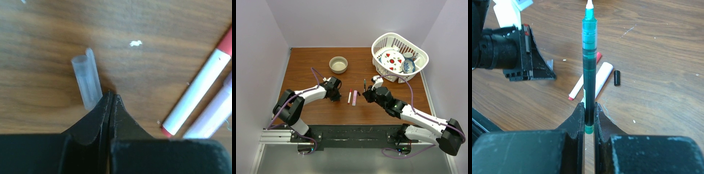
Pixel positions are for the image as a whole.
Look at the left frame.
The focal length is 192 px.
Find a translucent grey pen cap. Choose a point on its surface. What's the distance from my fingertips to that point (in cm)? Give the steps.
Where the fingertips would meet: at (112, 98), depth ≈ 14.8 cm
Translucent grey pen cap: at (87, 77), depth ≈ 13.1 cm
Ahead = object depth − fingertip depth = 13.1 − 14.8 = -1.7 cm
Right of the fingertips ≈ -1.6 cm
Down from the fingertips ≈ -1.7 cm
Total distance = √(ahead² + right² + down²) = √((-1.7)² + (-1.6)² + (-1.7)²) = 2.9 cm
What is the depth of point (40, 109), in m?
0.138
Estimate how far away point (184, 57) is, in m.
0.154
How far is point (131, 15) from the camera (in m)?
0.124
